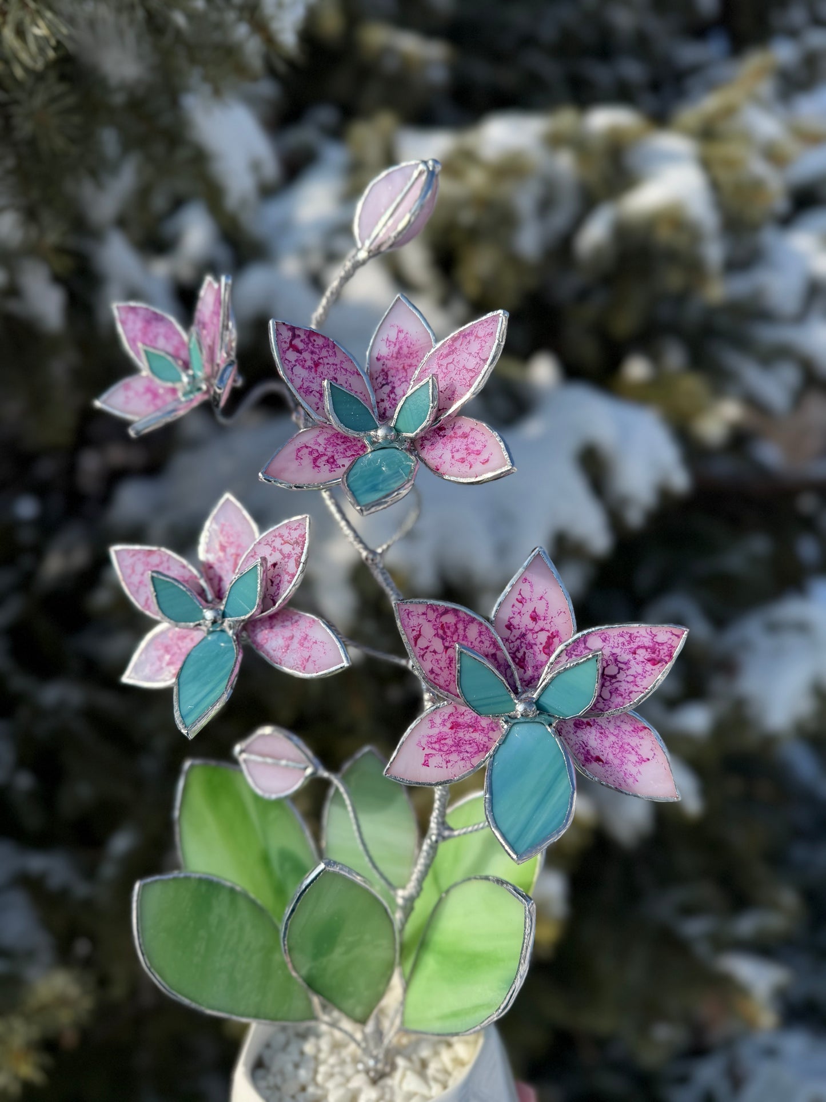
the teal glass petal at [529, 789] camera depth	0.393 meters
the light pink petal at [627, 660] z-depth	0.410 meters
camera depth of the mottled pink petal at [534, 617]	0.422 meters
closest to lens, the spot at [220, 813] or the spot at [472, 353]	The spot at [472, 353]
